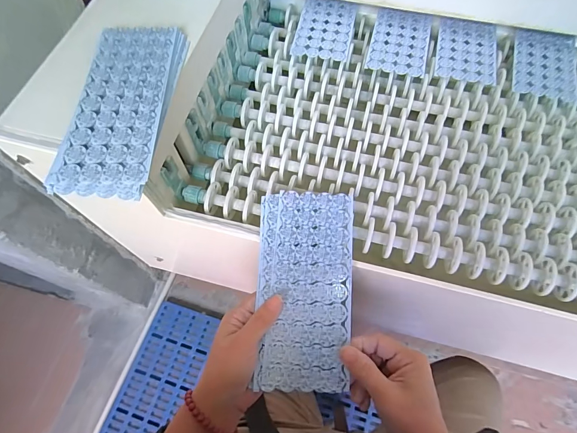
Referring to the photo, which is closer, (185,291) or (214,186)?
(214,186)

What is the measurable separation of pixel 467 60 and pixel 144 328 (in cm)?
124.1

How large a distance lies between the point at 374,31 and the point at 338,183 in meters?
0.271

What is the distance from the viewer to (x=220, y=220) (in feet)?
1.339

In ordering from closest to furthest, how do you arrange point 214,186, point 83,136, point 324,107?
1. point 83,136
2. point 214,186
3. point 324,107

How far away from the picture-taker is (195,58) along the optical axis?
1.309 ft

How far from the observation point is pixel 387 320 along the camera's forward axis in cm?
65.6

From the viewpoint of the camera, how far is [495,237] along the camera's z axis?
392 millimetres

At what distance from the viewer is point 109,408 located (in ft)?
3.790

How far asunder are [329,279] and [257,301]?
77 millimetres

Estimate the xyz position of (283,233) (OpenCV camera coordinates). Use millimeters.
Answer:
(-6, 19, 381)

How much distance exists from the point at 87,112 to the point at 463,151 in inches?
16.68

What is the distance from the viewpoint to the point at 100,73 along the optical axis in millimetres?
362

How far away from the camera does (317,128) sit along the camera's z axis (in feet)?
1.542

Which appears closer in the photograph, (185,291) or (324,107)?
(324,107)

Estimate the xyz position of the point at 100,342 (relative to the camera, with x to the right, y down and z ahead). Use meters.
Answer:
(-0.670, 0.452, 1.261)

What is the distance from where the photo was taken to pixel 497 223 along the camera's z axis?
397 millimetres

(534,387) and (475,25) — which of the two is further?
(534,387)

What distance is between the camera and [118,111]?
1.109ft

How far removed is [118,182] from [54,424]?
4.207ft

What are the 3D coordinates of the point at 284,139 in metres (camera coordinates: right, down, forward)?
(-0.005, -0.101, 0.455)

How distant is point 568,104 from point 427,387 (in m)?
0.425

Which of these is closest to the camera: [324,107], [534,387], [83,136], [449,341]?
[83,136]
